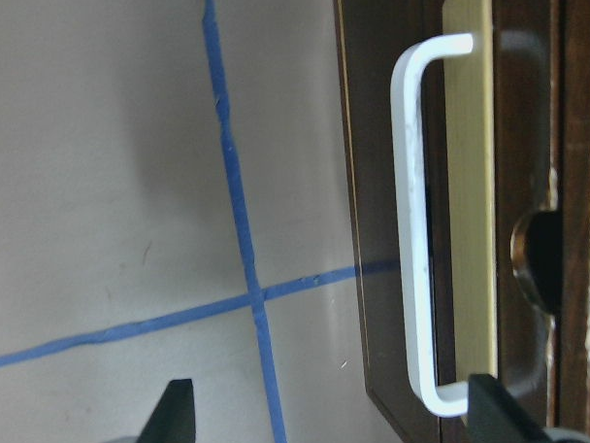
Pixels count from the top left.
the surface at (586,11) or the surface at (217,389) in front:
surface at (586,11)
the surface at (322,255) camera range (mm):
354
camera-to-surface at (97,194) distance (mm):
300
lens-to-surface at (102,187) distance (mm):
301
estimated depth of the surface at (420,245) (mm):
197
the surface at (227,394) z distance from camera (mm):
351
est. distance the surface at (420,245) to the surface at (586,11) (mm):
101
